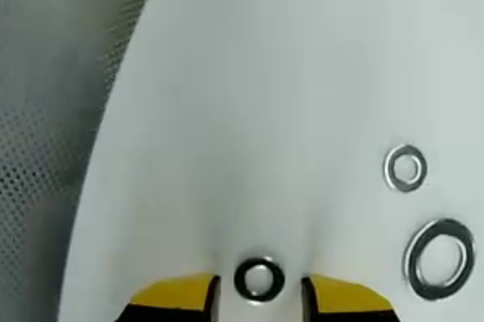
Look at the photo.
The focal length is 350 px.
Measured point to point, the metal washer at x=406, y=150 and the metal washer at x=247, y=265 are 3 in apart.
